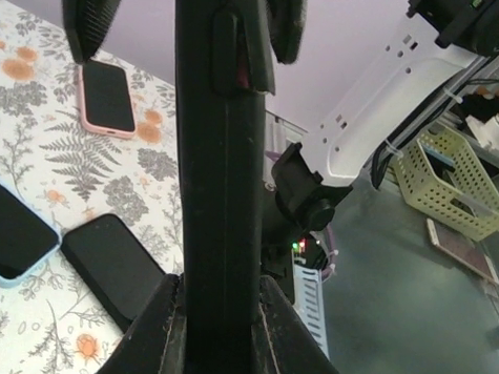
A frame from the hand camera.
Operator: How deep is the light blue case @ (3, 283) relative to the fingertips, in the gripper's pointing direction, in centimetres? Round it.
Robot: 23
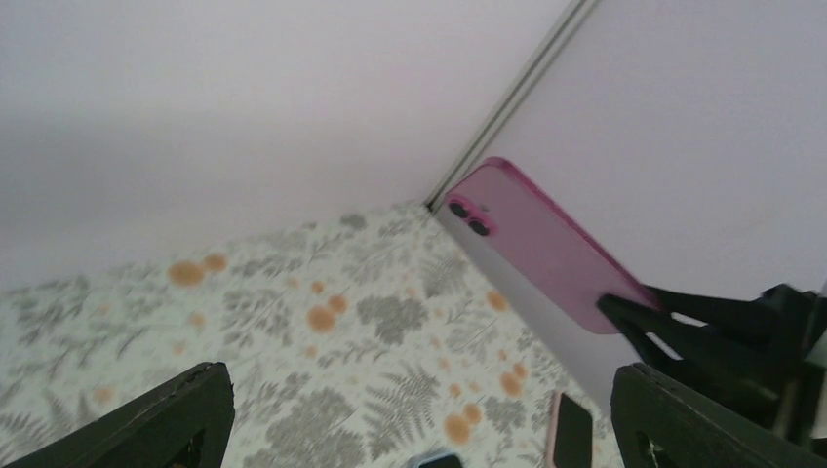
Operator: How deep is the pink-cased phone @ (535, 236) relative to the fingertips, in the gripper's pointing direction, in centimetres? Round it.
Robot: 15
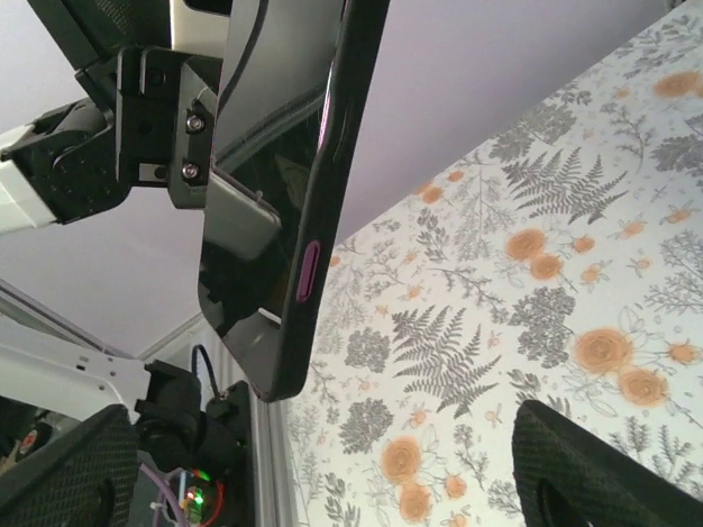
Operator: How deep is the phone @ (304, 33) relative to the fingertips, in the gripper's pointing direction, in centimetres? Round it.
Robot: 7
